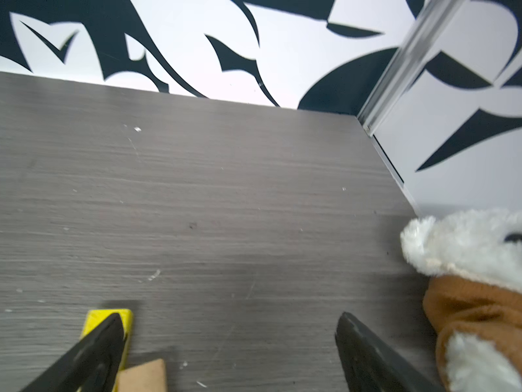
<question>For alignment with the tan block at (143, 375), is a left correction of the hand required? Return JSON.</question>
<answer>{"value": true}</answer>
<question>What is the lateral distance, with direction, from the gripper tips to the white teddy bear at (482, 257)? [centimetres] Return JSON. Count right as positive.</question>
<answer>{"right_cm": 20.8}</answer>
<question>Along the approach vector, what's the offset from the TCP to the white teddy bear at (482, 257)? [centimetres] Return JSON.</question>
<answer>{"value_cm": 8.4}</answer>
